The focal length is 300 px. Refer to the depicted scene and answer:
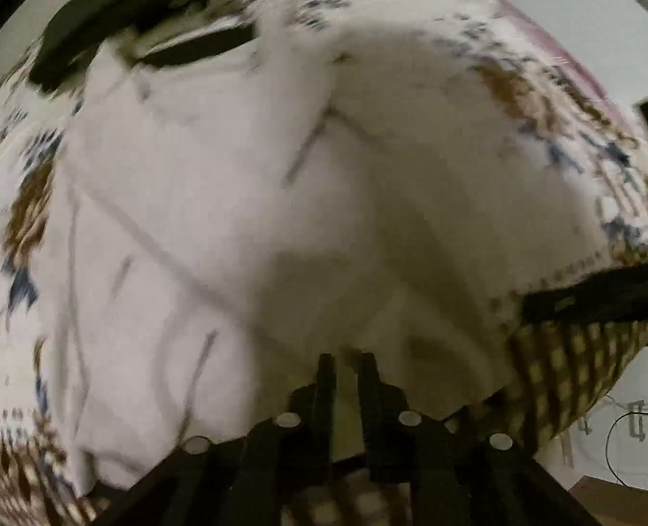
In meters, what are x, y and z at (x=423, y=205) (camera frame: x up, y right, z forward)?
(0.042, 0.070, 0.199)

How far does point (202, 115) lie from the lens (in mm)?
231

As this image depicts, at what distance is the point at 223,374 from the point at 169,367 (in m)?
0.038

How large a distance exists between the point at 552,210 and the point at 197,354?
308 millimetres

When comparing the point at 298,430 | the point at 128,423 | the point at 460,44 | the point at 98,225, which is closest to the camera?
the point at 298,430

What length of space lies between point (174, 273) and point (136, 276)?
0.035m

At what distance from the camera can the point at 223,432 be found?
0.486 ft

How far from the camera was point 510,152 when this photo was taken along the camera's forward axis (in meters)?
0.223

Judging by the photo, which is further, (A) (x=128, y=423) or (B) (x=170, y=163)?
(B) (x=170, y=163)

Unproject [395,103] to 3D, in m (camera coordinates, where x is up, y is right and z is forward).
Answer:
(0.147, 0.062, 0.237)

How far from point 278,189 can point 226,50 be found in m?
0.225

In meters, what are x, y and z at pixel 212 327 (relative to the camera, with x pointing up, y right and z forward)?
(-0.039, -0.070, 0.171)

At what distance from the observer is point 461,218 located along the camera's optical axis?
0.196m

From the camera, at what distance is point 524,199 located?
0.206 meters

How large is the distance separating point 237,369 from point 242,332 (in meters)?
0.023

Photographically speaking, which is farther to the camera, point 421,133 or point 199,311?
point 421,133

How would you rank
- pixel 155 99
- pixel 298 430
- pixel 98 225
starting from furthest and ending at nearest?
1. pixel 155 99
2. pixel 98 225
3. pixel 298 430

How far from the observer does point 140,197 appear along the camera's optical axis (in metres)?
0.207

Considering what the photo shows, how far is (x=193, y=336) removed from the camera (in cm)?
16.9

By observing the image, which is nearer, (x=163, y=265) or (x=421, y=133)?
(x=163, y=265)

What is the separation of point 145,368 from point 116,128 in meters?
0.257

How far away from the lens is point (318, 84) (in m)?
0.242

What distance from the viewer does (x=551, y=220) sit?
0.664 ft
